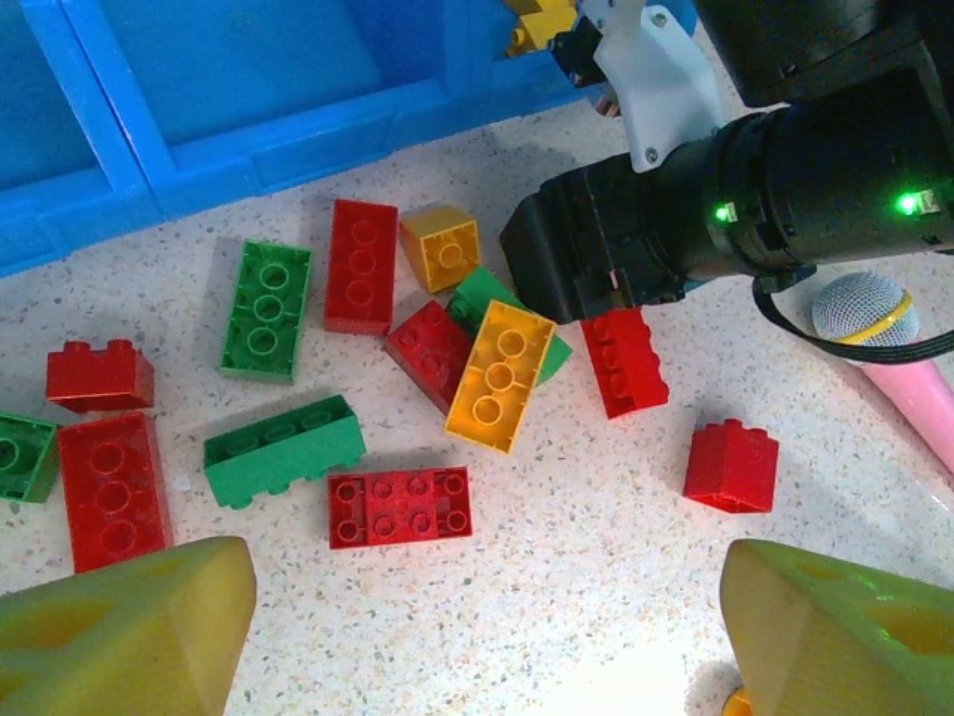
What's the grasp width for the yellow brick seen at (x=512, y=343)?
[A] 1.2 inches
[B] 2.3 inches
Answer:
A
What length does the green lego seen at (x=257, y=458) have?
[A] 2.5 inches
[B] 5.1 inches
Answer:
A
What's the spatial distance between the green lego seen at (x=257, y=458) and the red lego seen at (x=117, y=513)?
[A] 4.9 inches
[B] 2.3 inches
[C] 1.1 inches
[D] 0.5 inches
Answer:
B
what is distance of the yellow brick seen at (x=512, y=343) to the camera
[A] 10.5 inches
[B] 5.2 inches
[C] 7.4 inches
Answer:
A
